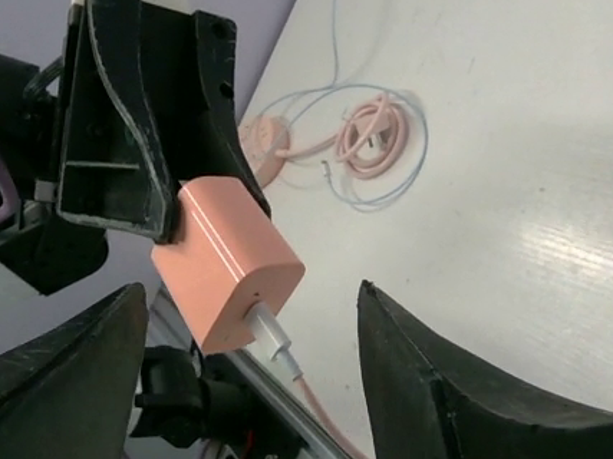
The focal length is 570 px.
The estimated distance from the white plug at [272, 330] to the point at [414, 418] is ninety-one millimetres.
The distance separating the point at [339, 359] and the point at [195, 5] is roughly five hundred twenty-one millimetres.
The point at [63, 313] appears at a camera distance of seven hundred eighty-nine millimetres.
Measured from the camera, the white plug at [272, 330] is one hundred seventy-two millimetres away.
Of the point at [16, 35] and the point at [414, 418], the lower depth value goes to the point at [414, 418].
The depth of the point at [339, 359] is five hundred sixty-seven millimetres.
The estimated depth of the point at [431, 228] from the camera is five hundred thirty-five millimetres.
